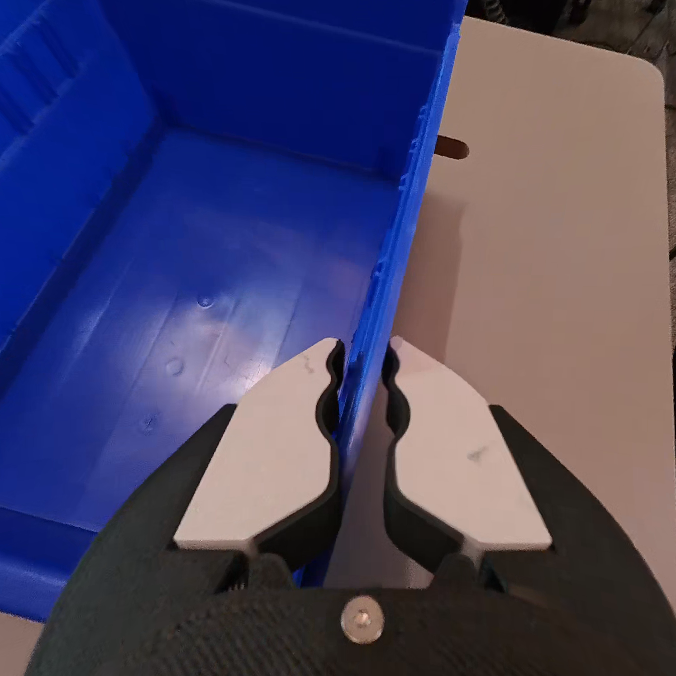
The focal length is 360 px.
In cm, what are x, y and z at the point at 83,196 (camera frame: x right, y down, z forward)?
(-15.3, -8.5, 24.1)

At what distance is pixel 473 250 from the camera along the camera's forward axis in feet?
0.800

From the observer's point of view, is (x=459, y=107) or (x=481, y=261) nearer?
(x=481, y=261)

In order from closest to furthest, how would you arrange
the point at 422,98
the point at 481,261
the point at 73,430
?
the point at 73,430 < the point at 422,98 < the point at 481,261

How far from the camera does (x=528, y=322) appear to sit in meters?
0.222

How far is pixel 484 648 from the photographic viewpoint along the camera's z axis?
4.3cm

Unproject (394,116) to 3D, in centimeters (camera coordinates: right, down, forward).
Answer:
(3.6, -13.4, 23.2)

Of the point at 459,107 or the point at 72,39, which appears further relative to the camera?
the point at 459,107

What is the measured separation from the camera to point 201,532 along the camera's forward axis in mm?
64

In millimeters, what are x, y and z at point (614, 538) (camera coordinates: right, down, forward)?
(49, 35, 58)

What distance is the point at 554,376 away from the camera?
0.681ft

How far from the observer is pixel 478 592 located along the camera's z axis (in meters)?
0.049

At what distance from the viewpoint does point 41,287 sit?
0.227 metres

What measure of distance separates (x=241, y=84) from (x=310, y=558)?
0.273 metres

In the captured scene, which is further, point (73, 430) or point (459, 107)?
point (459, 107)

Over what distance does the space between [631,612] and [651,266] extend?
0.893ft

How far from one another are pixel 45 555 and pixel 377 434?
0.479ft

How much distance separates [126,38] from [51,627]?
303mm

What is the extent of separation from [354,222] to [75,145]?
0.167m

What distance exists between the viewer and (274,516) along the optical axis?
0.217 feet

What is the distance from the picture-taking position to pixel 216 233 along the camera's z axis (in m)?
0.247

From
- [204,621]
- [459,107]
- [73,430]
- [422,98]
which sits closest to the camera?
[204,621]
